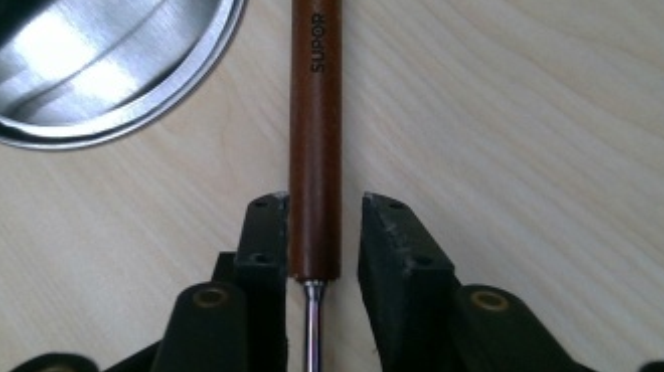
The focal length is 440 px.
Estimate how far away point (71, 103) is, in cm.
17.0
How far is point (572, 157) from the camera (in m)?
0.149
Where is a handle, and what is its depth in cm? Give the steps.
Pixel: (314, 113)
Edges: (290, 117), (341, 117)
Span in pixels = 341 - 290 = 51 px
True span: about 1.6 cm
Depth = focal length * true span / span in pixels = 440 * 1.6 / 51 = 13.8 cm
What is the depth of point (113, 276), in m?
0.159
